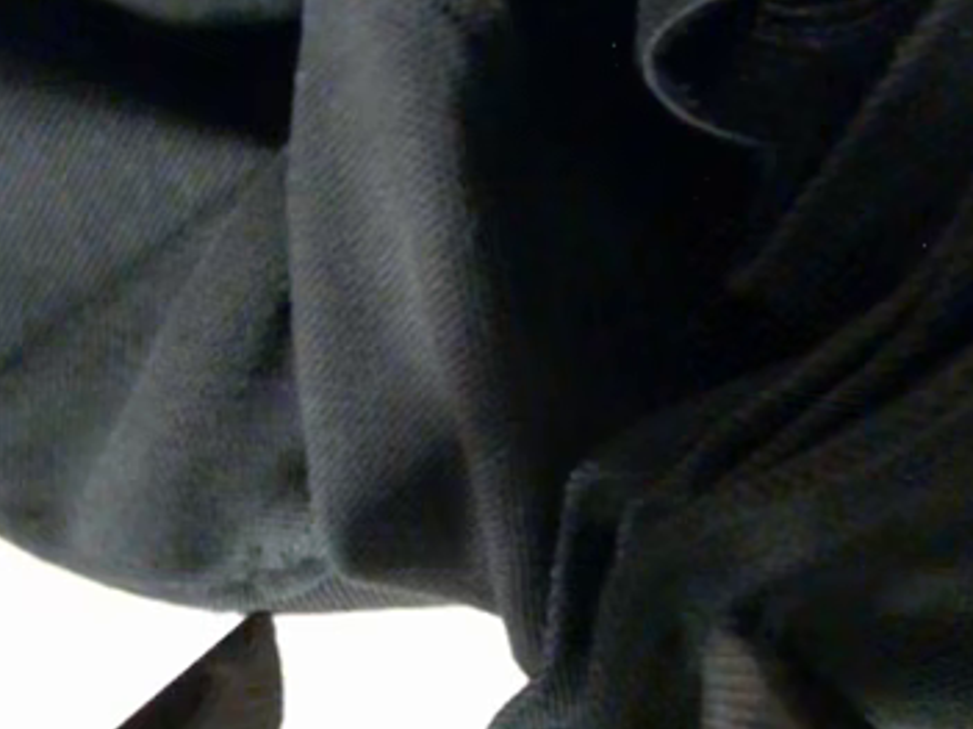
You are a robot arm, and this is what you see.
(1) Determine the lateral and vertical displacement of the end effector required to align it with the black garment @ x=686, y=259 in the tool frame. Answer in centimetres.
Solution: 2.0 cm right, 4.0 cm up.
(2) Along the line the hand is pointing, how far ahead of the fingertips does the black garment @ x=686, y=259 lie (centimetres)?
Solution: 2.2 cm.
